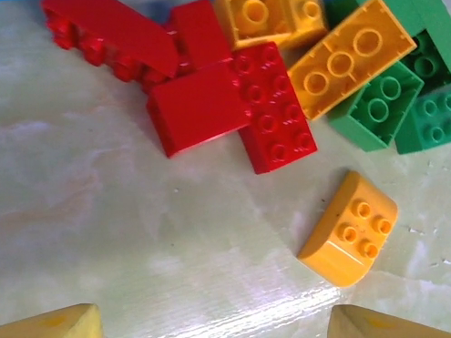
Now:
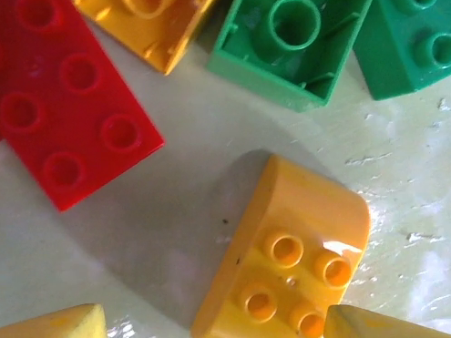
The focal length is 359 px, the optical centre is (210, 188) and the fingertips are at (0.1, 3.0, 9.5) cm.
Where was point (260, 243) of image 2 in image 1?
[352, 206]
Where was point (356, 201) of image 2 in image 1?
[391, 199]
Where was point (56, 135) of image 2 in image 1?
[278, 136]
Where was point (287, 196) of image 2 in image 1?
[364, 187]
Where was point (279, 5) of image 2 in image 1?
[372, 101]
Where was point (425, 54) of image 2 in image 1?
[429, 134]
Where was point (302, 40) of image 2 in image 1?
[378, 118]
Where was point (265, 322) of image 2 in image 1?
[351, 244]
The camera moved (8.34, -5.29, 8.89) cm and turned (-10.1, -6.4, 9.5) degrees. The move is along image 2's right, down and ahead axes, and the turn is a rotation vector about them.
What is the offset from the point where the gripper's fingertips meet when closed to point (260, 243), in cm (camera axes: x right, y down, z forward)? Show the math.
Match in image 1: (352, 206)
Lens distortion: small
With the camera's turn undone = (352, 206) rotated by (10.1, 6.4, -9.5) degrees = (399, 113)
Shift in x = 399 - 260 = 139 px
Pixels from centre = 399 - 210 = 189 px
Depth = (focal length * move right - pixels from centre * move ahead) / shift = (359 * 8.34 - 189 * 8.89) / 139 = (2994.06 - 1680.21) / 139 = 1313.85 / 139 = 9.5 cm
Right of the camera = (x - centre x) * depth / focal length = (260 - 210) * 9.5 / 359 = 1.3 cm
Down from the camera = (y - centre y) * depth / focal length = (243 - 188) * 9.5 / 359 = 1.5 cm
From the fingertips = (right, down, depth) - fingertips = (1.3, 1.5, 9.5) - (0.1, 3.0, 9.5) = (1.2, -1.5, 0.0) cm
Between the fingers? maybe
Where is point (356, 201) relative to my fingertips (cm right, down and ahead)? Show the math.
Match in image 1: (391, 199)
Lens distortion: small
With the camera's turn undone = (391, 199) rotated by (10.1, 6.4, -9.5) degrees = (442, 98)
Shift in y = 98 - 201 = -103 px
Pixels from centre = 98 - 188 = -90 px
Depth = (focal length * move down - pixels from centre * move ahead) / shift = (359 * (-5.29) - (-90) * 8.89) / (-103) = (-1899.11 - (-800.1)) / (-103) = -1099.01 / (-103) = 10.7 cm
Right of the camera = (x - centre x) * depth / focal length = (356 - 210) * 10.7 / 359 = 4.4 cm
Down from the camera = (y - centre y) * depth / focal length = (201 - 188) * 10.7 / 359 = 0.4 cm
From the fingertips = (right, down, depth) - fingertips = (4.4, 0.4, 10.7) - (0.1, 3.0, 9.5) = (4.3, -2.6, 1.2) cm
Between the fingers? no
